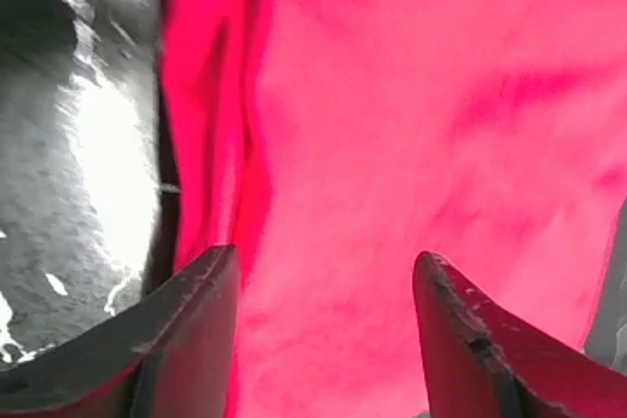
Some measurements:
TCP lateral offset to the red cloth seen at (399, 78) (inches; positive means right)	1
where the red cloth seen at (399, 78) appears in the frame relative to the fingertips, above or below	above
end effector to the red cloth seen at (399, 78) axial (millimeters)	91
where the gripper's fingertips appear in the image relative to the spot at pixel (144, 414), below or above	above
